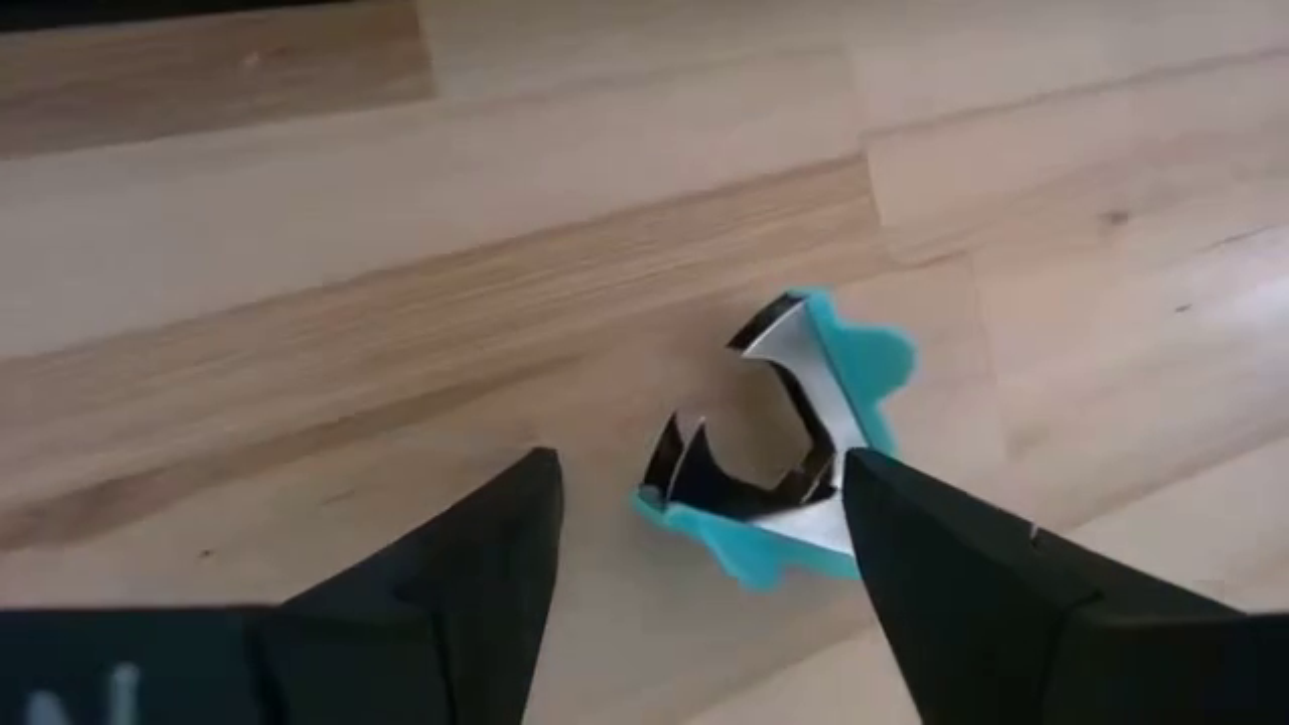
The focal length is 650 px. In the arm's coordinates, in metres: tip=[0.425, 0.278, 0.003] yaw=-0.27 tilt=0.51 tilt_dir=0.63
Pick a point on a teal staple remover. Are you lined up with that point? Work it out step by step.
Teal staple remover: pixel (768, 530)
Going straight down, the gripper lands at: (709, 482)
Offset right in the image ≈ 0.011 m
Offset up in the image ≈ -0.008 m
Image right, in the arm's axes = (cos(yaw), sin(yaw)) = (cos(-0.27), sin(-0.27)) = (0.964, -0.267)
Image up, in the arm's axes = (-sin(yaw), cos(yaw)) = (0.267, 0.964)
Move = offset right * image right + offset up * image up = 0.011 * (0.964, -0.267) + (-0.008) * (0.267, 0.964) = (0.008, -0.011) m
Target = tip + move = (0.425, 0.278) + (0.008, -0.011) = (0.433, 0.267) m
Length of the move = sqrt(0.008^2 + (-0.011)^2) = 0.014 m
Lined up (within 0.02 m)? 0.014 < 0.02, so yes
